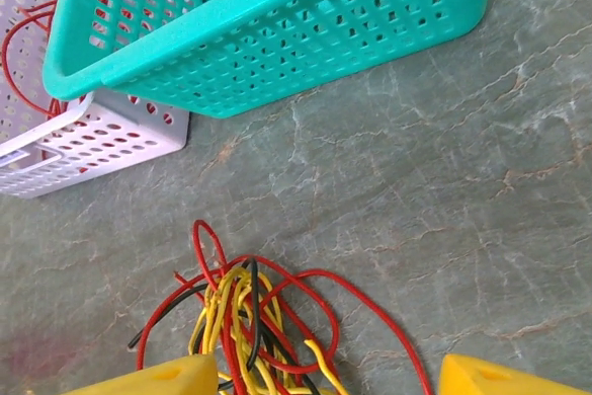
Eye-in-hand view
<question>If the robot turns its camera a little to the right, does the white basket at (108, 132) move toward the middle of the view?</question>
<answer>no</answer>
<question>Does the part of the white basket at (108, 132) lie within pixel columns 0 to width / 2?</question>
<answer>yes</answer>
